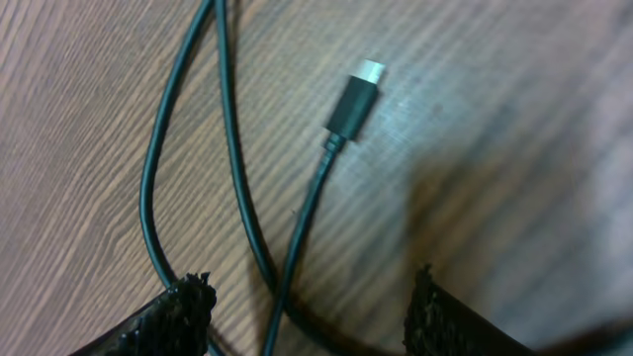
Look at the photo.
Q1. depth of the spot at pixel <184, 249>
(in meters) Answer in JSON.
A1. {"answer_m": 0.14}

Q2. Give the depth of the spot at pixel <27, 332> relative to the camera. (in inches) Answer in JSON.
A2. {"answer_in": 7}

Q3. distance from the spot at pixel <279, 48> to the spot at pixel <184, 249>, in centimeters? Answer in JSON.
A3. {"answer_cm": 9}

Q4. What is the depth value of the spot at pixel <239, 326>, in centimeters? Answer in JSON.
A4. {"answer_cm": 13}

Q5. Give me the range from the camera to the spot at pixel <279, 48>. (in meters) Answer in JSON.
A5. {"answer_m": 0.12}

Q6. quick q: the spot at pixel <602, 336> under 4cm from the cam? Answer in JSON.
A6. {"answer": false}

